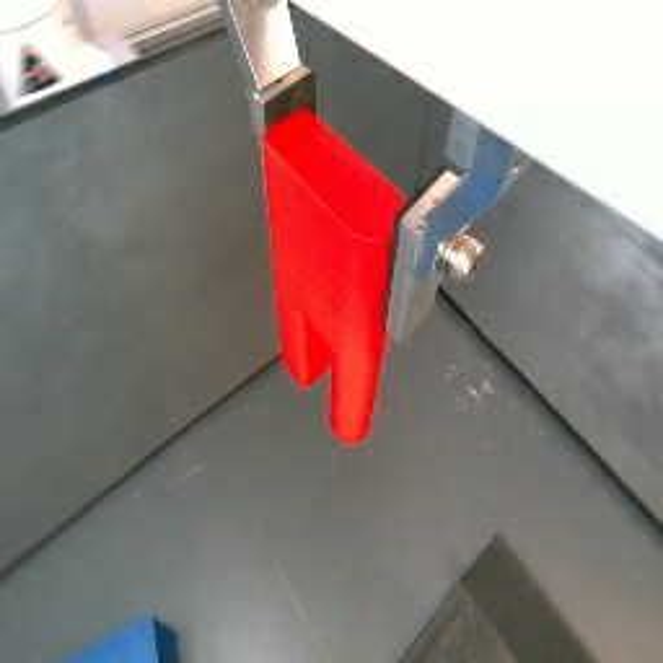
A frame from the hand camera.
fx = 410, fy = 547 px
Find the distance between the point at <185, 573> and the camera.
Answer: About 11.9 inches.
What's the range from the camera to the point at <470, 589>?
Answer: About 11.5 inches.
Need the closer of the point at <182, 397> and the point at <366, 91> to the camera.
Answer: The point at <182, 397>.
From the point at <470, 589>, how far is the point at <366, 91>?
Answer: About 13.6 inches.
